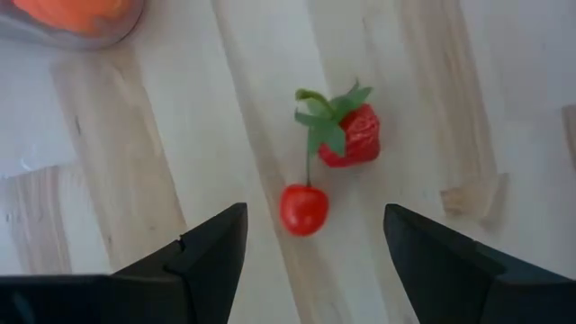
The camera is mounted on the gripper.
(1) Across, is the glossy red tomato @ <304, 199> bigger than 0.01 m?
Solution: Yep
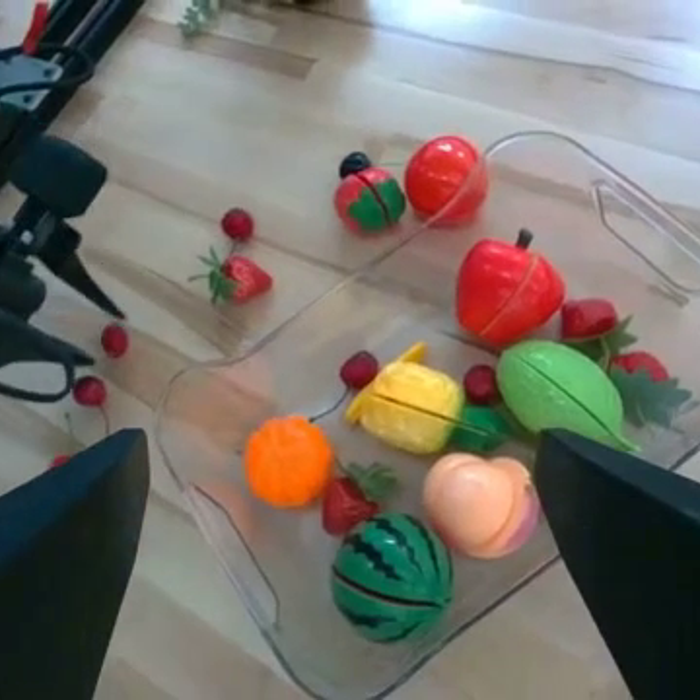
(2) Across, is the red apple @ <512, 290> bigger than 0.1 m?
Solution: Nope
